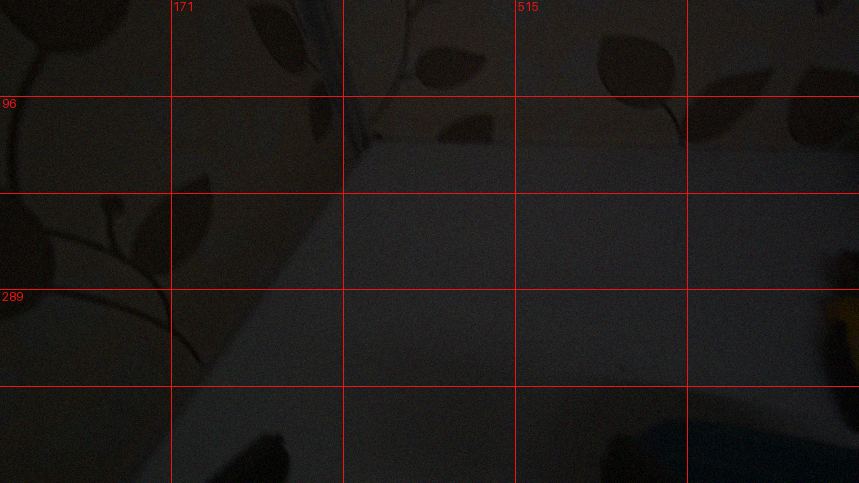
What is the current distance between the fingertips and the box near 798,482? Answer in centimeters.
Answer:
Roughly 23.7 cm.
